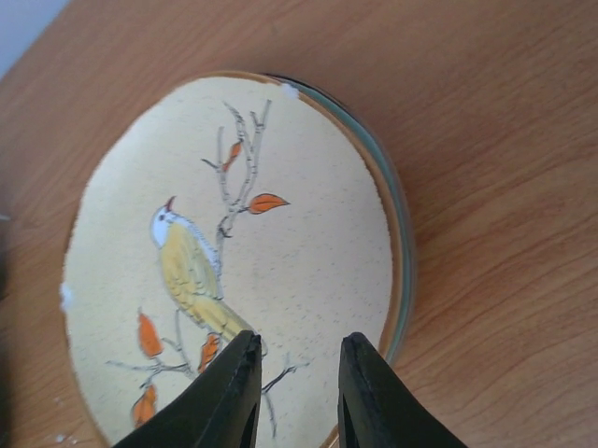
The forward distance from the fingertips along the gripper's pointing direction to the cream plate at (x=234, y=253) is 82 mm.
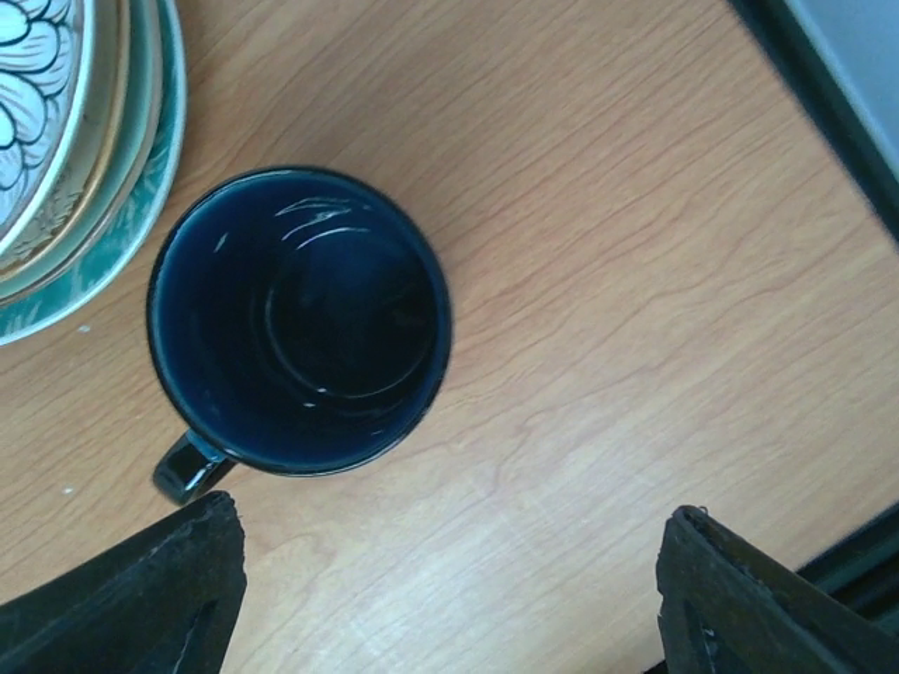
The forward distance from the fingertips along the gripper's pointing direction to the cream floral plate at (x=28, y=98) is 136 mm.
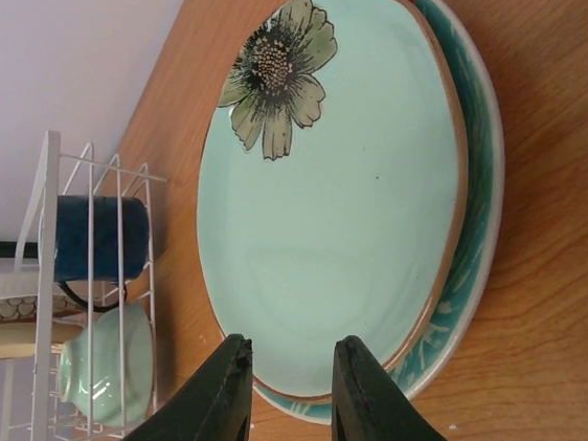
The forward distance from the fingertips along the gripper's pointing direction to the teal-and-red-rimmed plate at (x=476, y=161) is 55 mm.
